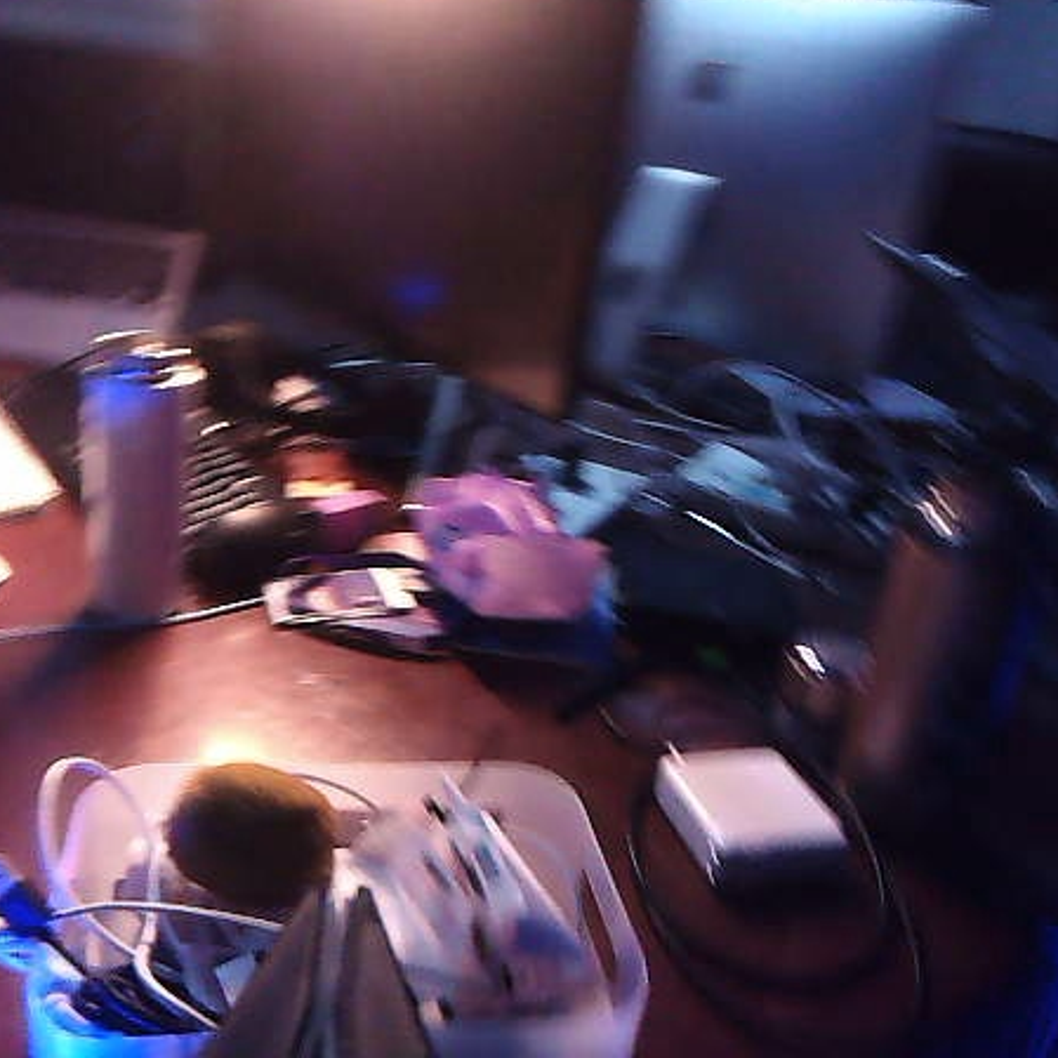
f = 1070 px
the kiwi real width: 2.7 inches.
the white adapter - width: 3.6 inches.
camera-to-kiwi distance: 17.0 inches.
